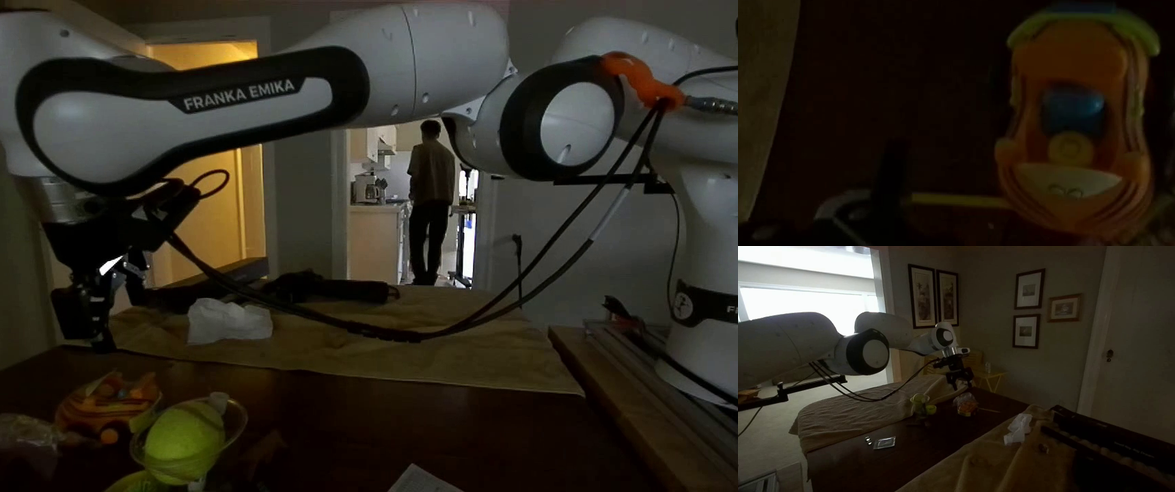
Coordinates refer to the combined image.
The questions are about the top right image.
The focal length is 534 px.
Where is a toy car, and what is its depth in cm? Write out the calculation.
Position in the image: (1077, 127)
Opposite edges: (1071, 232), (1081, 5)
Apparent size = sqrt((1081 - 1071)^2 + (232 - 5)^2) = 227 px
True size ≈ 10.6 cm
Distance from the camera = focal length * true size / apparent size = 534 * 10.6 / 227 = 24.9 cm
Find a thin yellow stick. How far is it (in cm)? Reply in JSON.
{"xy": [956, 201], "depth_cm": 33.1}
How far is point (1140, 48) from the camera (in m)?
0.236
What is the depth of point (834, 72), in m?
0.340
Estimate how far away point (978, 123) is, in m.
0.318
